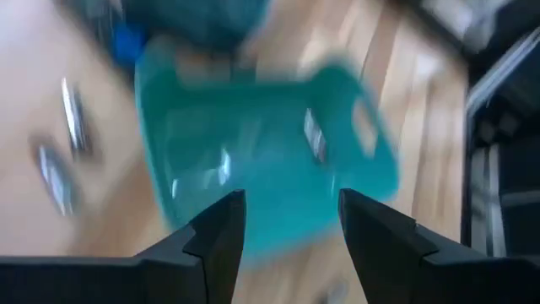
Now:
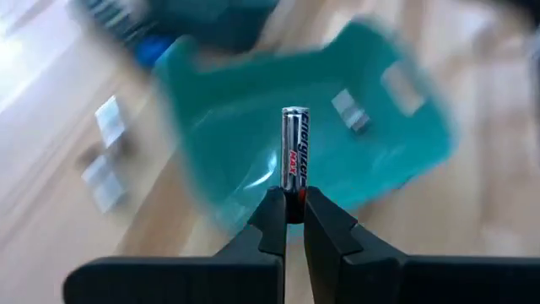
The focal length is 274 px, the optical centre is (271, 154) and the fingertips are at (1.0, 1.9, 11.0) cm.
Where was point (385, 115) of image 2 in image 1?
[344, 146]
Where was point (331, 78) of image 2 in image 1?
[300, 101]
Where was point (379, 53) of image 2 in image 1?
[348, 91]
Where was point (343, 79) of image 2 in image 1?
[312, 105]
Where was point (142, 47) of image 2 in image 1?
[115, 38]
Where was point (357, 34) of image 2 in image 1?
[331, 75]
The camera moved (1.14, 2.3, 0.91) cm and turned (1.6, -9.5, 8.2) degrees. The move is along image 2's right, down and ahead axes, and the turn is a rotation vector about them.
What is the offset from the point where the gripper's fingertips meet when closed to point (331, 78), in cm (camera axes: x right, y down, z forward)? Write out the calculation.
In image 1: (300, 101)
Lens distortion: small, but the parallax is too slight for a reliable depth
Estimated depth ~ 29.9 cm
Right of the camera = (x - centre x) * depth / focal length = (331 - 271) * 29.9 / 274 = 6.5 cm
Down from the camera = (y - centre y) * depth / focal length = (78 - 154) * 29.9 / 274 = -8.3 cm
Offset = (right, down, depth) - fingertips = (6.5, -8.3, 29.9) - (1.0, 1.9, 11.0) = (5.5, -10.2, 18.9) cm
Between the fingers? no
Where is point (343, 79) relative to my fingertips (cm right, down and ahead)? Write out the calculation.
In image 1: (312, 105)
Lens distortion: small
Without the rotation = (312, 105) rotated by (-1.6, 9.5, -8.2) degrees = (352, 102)
Parallax in y = 102 - 79 = 23 px
Pixels from centre = 102 - 154 = -52 px
Depth = (focal length * move down - pixels from centre * move ahead) / parallax = (274 * 2.3 - (-52) * 0.91) / 23 = (630.2 - (-47.32)) / 23 = 677.52 / 23 = 29.5 cm
Right of the camera = (x - centre x) * depth / focal length = (343 - 271) * 29.5 / 274 = 7.8 cm
Down from the camera = (y - centre y) * depth / focal length = (79 - 154) * 29.5 / 274 = -8.1 cm
Offset = (right, down, depth) - fingertips = (7.8, -8.1, 29.5) - (1.0, 1.9, 11.0) = (6.8, -10.0, 18.5) cm
Between the fingers? no
